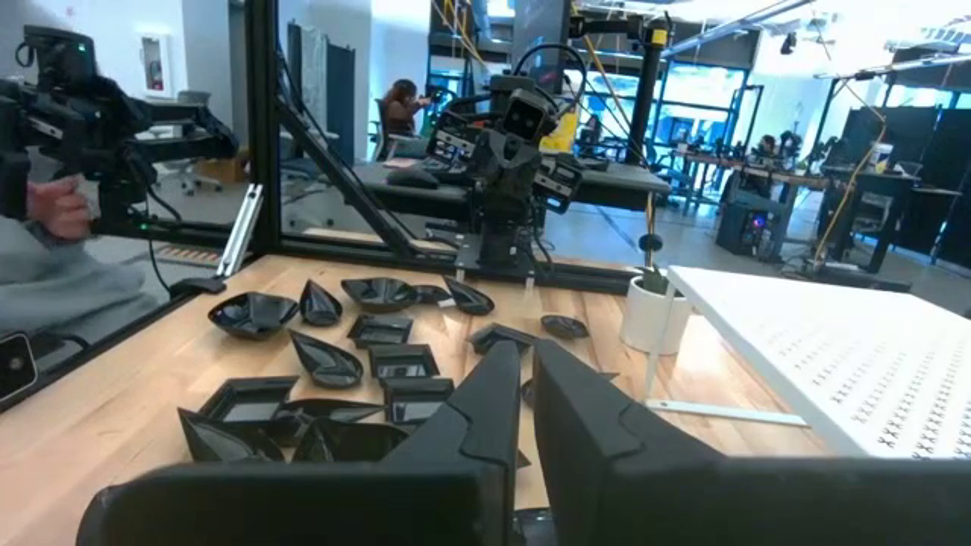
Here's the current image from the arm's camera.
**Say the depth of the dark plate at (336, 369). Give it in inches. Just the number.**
17.8

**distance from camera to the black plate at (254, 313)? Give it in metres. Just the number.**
0.517

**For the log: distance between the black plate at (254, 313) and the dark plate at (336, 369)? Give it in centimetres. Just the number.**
13.2

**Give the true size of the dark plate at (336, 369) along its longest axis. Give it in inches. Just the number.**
2.6

